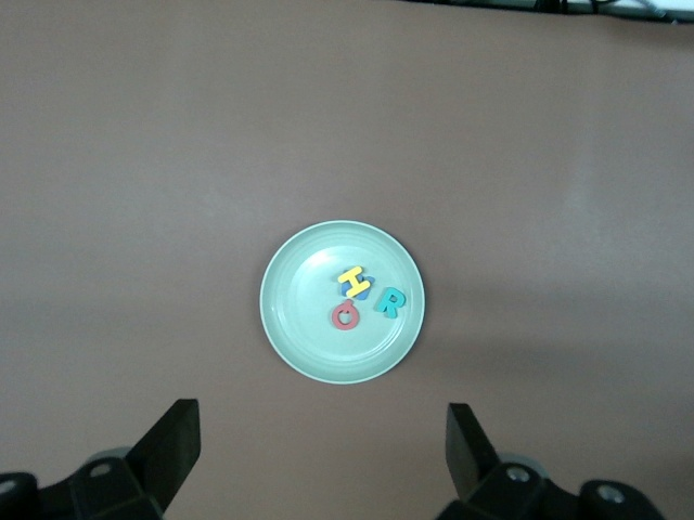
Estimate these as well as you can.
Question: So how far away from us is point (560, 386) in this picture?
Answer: Approx. 53.0 cm

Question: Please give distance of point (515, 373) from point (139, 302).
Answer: Approx. 49.1 cm

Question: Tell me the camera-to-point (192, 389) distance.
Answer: Approx. 54.4 cm

